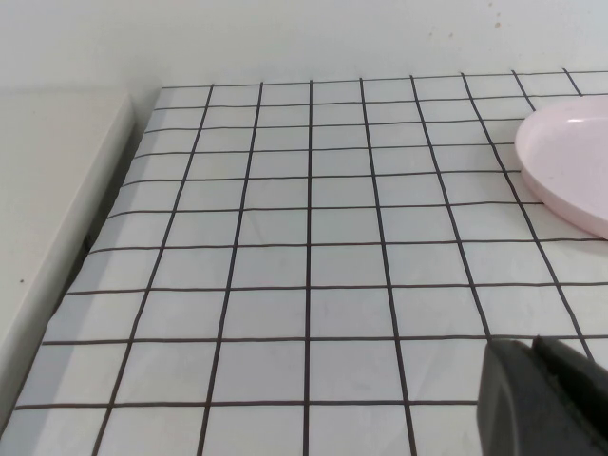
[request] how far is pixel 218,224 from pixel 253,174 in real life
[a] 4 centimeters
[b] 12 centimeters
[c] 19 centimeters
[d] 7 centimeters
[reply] [d]
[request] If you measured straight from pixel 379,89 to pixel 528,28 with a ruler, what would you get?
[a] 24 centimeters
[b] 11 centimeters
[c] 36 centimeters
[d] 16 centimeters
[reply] [d]
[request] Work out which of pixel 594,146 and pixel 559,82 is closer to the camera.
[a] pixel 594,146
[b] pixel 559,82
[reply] [a]
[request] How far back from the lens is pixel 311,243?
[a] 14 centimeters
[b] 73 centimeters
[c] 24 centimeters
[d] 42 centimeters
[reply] [d]
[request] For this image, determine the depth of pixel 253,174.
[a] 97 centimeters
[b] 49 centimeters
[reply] [b]
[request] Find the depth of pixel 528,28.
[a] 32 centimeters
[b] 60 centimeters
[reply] [b]
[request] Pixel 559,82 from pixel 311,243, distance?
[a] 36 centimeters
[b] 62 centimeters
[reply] [a]
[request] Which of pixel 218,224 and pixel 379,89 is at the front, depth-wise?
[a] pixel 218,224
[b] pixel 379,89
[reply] [a]
